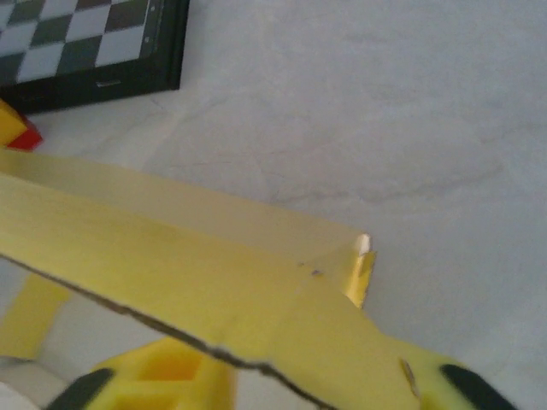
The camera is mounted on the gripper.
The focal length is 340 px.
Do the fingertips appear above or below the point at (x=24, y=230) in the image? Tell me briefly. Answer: In the image, the fingertips are below the point at (x=24, y=230).
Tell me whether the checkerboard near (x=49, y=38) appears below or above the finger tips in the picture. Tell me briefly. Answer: The checkerboard near (x=49, y=38) appears above the finger tips in the picture.
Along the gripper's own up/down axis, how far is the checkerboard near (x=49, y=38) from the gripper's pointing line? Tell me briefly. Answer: That's 3.0 in up, gripper frame.
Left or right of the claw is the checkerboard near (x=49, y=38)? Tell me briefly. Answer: Confirmed: left.
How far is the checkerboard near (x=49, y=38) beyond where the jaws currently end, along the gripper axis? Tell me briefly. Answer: Roughly 11.1 in.
